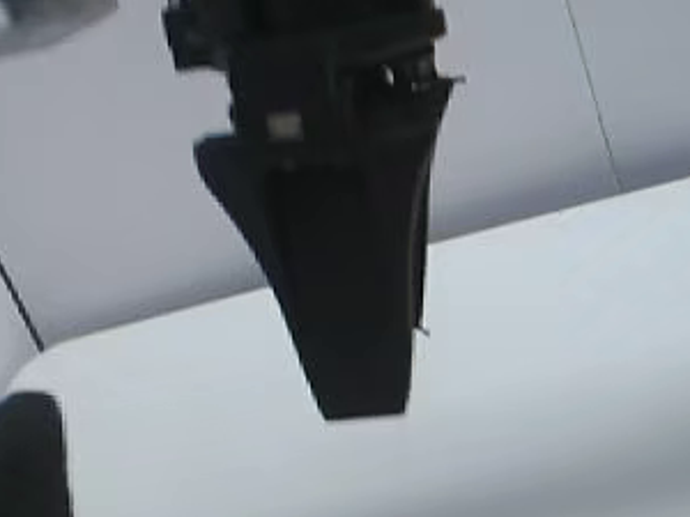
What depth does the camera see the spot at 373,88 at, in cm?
Around 25 centimeters.

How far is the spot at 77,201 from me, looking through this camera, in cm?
Maybe 71 centimeters.

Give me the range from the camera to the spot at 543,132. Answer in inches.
Roughly 26 inches.

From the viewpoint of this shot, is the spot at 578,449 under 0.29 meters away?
no

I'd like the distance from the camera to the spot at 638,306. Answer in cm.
Roughly 55 centimeters.

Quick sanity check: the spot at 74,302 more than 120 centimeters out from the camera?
no

